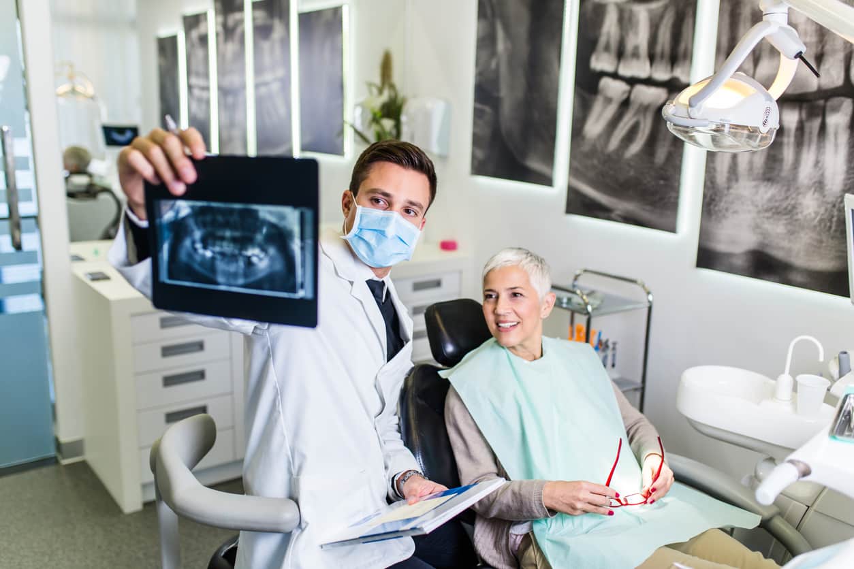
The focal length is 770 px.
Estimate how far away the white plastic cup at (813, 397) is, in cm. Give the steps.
Opposite edges: (809, 374), (809, 415)
Actual size: about 9.8 cm
Size in the image = 415 - 374 = 41 px
Depth = focal length * actual size / size in the image = 770 * 9.8 / 41 = 184.0 cm
